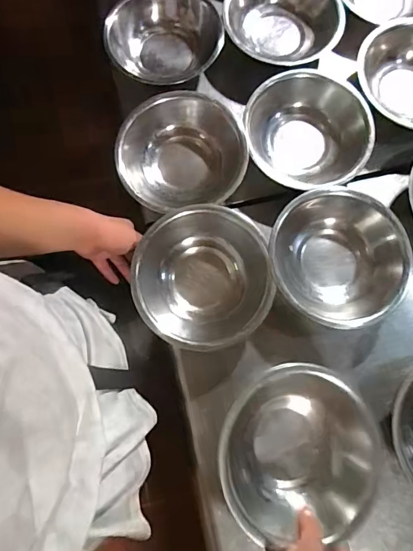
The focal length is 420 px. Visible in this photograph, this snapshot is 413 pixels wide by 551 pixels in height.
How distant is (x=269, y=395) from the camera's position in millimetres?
555

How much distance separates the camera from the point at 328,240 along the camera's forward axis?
66.2 cm

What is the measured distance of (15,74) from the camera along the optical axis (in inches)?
51.45

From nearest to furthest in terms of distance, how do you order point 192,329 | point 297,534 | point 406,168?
1. point 297,534
2. point 192,329
3. point 406,168

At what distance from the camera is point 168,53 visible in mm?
710

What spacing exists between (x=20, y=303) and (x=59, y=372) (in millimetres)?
72

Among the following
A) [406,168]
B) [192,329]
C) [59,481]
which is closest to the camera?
[59,481]

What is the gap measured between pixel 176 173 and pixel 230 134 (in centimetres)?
13.9

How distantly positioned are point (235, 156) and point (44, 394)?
0.417m

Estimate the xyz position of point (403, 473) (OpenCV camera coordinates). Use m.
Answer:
(0.267, 0.264, 0.623)

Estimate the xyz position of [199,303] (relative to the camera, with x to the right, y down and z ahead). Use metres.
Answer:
(-0.011, 0.037, 0.628)

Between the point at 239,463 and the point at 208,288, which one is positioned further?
the point at 208,288

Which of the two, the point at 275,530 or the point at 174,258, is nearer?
the point at 275,530

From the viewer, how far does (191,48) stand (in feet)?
2.341

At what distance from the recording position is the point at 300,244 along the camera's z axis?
646 millimetres

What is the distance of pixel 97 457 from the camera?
1.330 feet

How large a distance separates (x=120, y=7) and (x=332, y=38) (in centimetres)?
35.6

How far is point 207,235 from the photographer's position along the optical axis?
621 mm

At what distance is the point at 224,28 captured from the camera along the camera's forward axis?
659 millimetres

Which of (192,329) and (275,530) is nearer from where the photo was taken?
(275,530)

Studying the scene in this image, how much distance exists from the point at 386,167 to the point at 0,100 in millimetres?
1265

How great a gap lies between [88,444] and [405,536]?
1.530 ft

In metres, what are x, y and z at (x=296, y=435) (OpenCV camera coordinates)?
(0.114, 0.200, 0.574)
